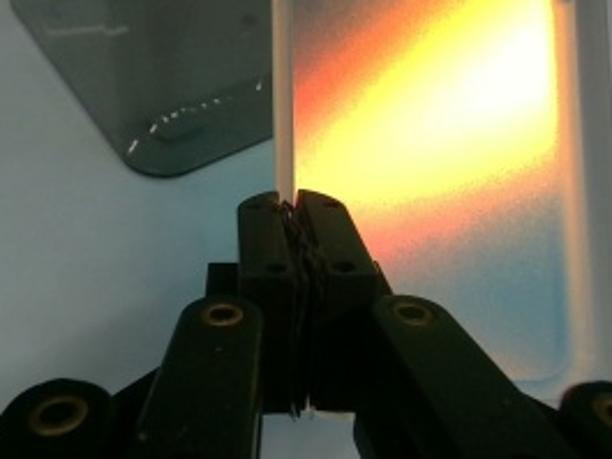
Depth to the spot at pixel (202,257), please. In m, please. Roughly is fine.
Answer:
Its depth is about 0.19 m.
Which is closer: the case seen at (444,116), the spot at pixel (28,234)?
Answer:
The case seen at (444,116) is the nearer one.
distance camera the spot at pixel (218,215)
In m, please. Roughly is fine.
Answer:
That's 0.20 m.
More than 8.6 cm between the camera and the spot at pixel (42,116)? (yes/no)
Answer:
yes
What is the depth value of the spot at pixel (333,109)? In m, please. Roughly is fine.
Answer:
It's about 0.11 m away.
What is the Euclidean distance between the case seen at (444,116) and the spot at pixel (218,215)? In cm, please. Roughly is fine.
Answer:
About 12 cm apart.
